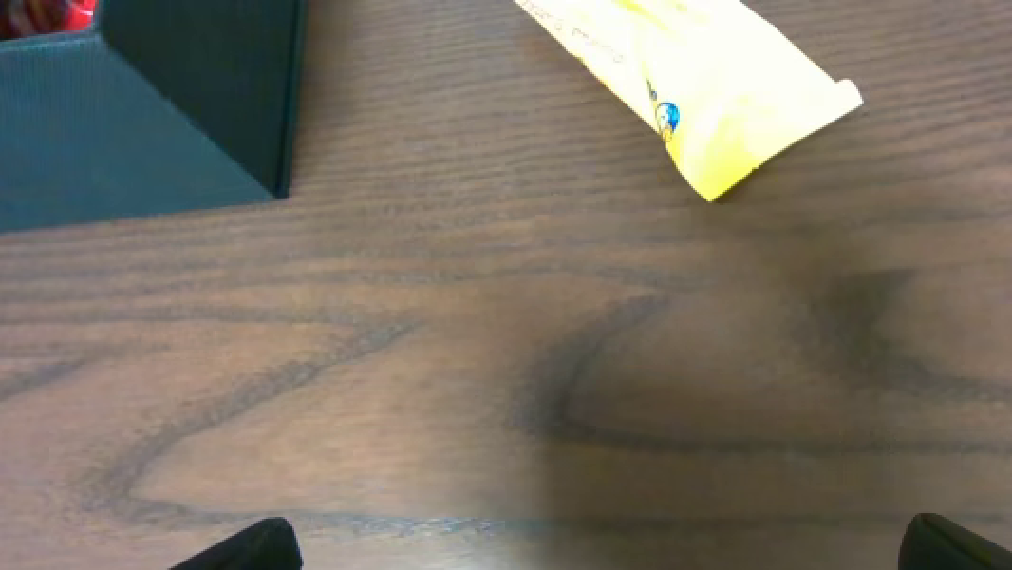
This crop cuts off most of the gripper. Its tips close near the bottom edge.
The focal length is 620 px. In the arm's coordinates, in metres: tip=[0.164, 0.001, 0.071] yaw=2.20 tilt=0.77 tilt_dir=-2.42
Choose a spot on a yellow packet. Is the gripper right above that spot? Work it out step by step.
Yellow packet: at (716, 78)
Where the gripper would land: (616, 561)
Offset right in the picture ≈ 0.032 m
Offset up in the picture ≈ 0.139 m
Picture right, in the arm's axes = (cos(yaw), sin(yaw)) = (cos(2.20), sin(2.20)) = (-0.589, 0.808)
Picture up, in the arm's axes = (-sin(yaw), cos(yaw)) = (-0.808, -0.589)
Move = offset right × picture right + offset up × picture up = 0.032 × (-0.589, 0.808) + 0.139 × (-0.808, -0.589) = (-0.131, -0.056) m
New position = tip + move = (0.164, 0.001) + (-0.131, -0.056) = (0.033, -0.055) m
Length of the move = √((-0.131)² + (-0.056)²) = 0.142 m
Lined up (within 0.02 m)? 0.142 ≥ 0.02, so no
